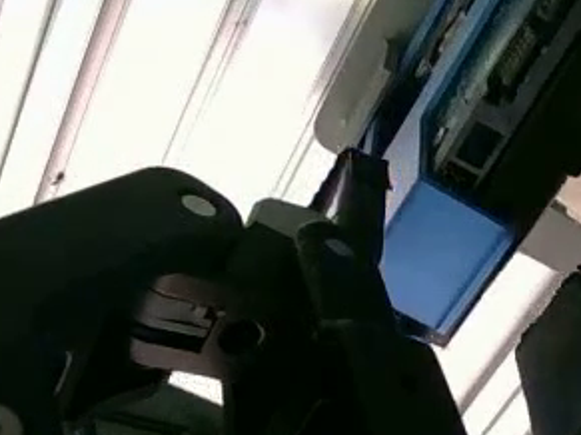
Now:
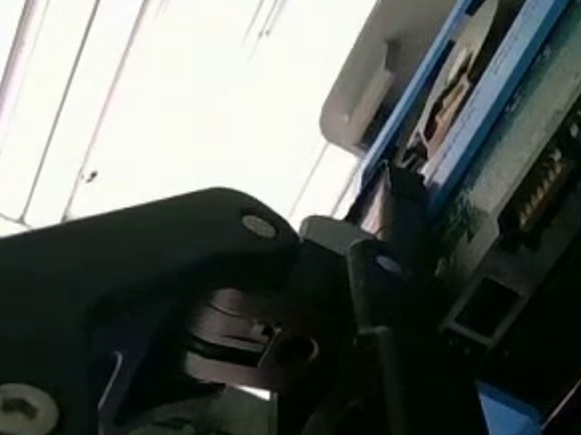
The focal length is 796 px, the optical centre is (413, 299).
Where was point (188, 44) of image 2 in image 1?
[159, 35]
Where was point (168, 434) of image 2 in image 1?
out of view
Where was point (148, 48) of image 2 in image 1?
[116, 39]
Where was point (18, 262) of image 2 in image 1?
on the gripper
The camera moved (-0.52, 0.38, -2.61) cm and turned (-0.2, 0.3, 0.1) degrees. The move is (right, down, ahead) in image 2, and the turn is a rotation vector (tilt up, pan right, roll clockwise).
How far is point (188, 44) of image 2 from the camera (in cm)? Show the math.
Same point in image 1: (159, 35)
Lens distortion: small
With the camera's turn undone = (159, 35) rotated by (0.2, -0.3, -0.1) degrees = (154, 32)
Disparity in x = 154 − 188 = -34 px
Pixels from centre = 154 − 413 = -259 px
Depth = (focal length × move right − pixels from centre × move ahead) / disparity = (796 × (-0.52) − (-259) × (-2.61)) / (-34) = (-413.92 − 675.99) / (-34) = -1089.91 / (-34) = 32.1 cm
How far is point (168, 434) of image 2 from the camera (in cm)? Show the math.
Same point in image 1: out of view, so can't triangulate
Estimated depth ≈ 143.6 cm
